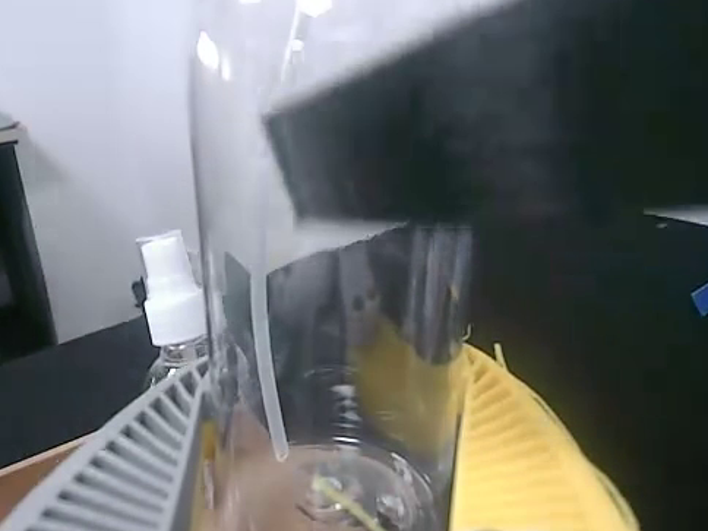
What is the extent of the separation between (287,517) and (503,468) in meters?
0.037

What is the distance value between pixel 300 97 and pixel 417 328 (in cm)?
4.0

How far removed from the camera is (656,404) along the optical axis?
1.353 ft

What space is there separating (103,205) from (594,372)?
53.19 inches

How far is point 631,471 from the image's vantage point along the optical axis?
0.359 meters

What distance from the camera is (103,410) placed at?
41.0 cm

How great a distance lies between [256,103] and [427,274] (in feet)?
0.120

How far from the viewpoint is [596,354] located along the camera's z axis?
18.19 inches

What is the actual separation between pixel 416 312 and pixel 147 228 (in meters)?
1.581

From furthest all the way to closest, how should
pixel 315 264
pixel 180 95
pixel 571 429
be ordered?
pixel 180 95 → pixel 571 429 → pixel 315 264

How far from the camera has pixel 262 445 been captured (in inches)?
4.30

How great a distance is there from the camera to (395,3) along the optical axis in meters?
0.092

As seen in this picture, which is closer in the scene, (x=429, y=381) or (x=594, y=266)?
(x=429, y=381)

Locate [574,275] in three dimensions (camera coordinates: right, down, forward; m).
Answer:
(0.186, 0.008, 0.572)

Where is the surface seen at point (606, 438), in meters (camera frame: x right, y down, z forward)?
(0.142, 0.097, 0.385)

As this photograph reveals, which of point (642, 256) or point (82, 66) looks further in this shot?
point (82, 66)

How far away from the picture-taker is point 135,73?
1396 mm

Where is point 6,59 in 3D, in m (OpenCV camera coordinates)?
(-0.757, -0.449, 1.402)

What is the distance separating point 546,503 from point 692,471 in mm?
318

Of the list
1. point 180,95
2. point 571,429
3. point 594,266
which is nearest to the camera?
point 571,429

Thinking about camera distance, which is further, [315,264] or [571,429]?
[571,429]

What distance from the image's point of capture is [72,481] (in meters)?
0.092

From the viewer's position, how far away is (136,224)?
1582mm
